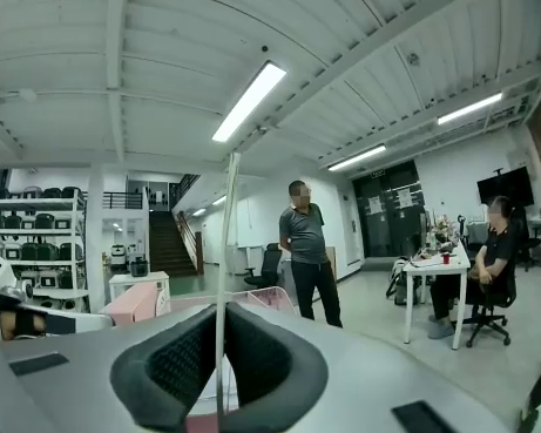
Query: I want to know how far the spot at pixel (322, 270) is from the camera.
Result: 69.0 in
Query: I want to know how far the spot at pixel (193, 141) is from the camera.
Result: 102.0 in
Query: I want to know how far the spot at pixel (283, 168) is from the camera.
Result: 153.9 in
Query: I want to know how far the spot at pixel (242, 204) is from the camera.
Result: 192.1 in
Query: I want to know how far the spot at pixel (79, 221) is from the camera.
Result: 64.8 in
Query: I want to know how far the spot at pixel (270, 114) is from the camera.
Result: 91.8 in
